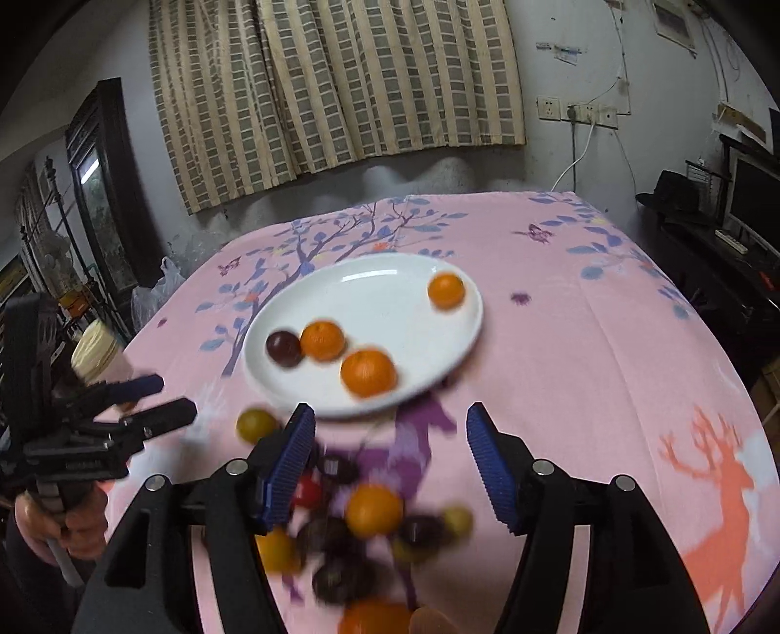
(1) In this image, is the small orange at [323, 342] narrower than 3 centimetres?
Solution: no
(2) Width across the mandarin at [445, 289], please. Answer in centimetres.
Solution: 4.0
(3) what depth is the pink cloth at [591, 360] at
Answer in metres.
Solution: 0.229
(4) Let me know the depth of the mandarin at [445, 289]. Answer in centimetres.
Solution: 31.2
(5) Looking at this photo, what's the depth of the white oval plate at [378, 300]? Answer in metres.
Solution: 0.368
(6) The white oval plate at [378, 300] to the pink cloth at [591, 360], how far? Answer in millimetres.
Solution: 251
